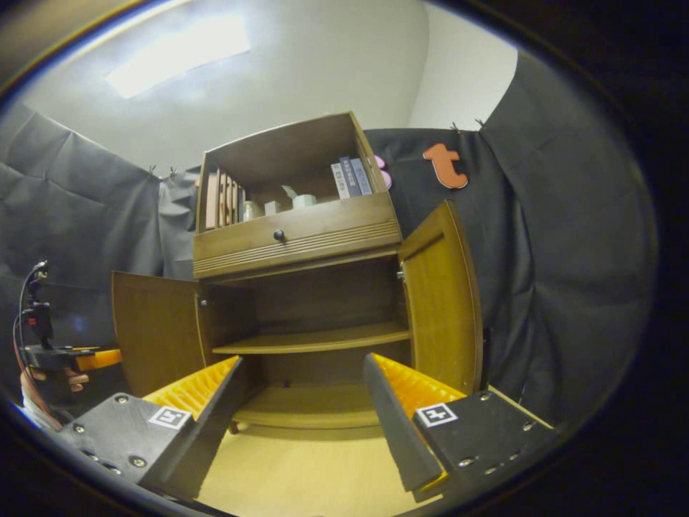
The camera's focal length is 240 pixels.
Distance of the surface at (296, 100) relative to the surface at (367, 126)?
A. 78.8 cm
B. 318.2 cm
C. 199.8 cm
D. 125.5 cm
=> A. 78.8 cm
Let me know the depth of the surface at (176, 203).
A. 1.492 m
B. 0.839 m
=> B. 0.839 m
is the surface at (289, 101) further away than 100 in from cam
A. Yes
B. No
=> B. No
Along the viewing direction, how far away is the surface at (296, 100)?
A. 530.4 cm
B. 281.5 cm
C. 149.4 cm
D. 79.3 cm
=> C. 149.4 cm
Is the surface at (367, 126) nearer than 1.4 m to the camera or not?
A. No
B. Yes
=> A. No
